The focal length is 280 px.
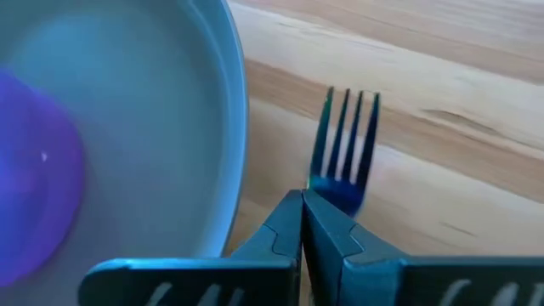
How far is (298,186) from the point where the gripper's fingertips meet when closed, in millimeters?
12

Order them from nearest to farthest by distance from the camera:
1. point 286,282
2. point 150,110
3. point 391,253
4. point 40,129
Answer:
point 286,282 → point 391,253 → point 40,129 → point 150,110

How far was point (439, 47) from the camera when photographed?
0.393 feet

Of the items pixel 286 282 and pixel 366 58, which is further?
pixel 366 58

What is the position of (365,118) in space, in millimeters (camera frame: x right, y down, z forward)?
(39, -16, 120)

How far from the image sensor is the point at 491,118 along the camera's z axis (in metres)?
0.111

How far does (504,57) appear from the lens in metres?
0.114

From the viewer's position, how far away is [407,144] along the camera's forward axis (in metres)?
0.115

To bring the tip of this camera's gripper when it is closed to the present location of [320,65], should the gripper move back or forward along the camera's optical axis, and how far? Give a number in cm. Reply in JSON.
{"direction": "forward", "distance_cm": 2.0}

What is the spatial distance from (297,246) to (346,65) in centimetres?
9.3

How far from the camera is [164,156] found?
0.133 meters

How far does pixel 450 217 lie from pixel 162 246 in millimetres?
123

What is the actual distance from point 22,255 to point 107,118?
2.70 inches

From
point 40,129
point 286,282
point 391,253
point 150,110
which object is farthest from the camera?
point 150,110

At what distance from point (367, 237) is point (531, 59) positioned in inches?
4.36

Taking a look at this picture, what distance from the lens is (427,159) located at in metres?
0.113

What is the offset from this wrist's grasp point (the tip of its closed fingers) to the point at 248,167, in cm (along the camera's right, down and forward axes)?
(-2.3, -1.3, 1.6)

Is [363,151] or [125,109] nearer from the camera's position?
[363,151]

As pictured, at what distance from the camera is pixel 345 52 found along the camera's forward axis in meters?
0.128

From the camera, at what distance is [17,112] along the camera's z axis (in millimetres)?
103

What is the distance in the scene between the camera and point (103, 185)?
0.439 ft

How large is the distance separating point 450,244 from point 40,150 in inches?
6.57

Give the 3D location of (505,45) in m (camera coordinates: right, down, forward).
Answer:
(0.096, -0.046, 0.115)

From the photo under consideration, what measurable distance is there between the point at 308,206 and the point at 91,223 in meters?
0.109

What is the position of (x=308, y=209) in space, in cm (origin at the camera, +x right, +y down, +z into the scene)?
(1.0, 1.7, 8.7)

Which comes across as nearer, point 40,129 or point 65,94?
point 40,129

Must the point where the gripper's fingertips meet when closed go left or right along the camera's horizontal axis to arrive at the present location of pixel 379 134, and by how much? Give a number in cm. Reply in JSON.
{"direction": "right", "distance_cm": 3.4}
